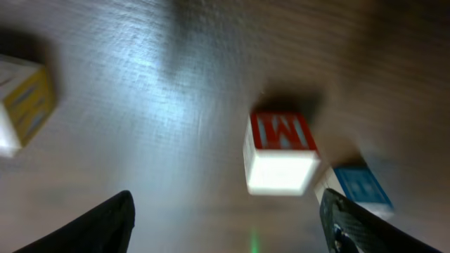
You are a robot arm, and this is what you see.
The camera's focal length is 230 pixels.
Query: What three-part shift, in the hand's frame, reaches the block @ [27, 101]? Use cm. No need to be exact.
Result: left by 8 centimeters / up by 4 centimeters / forward by 2 centimeters
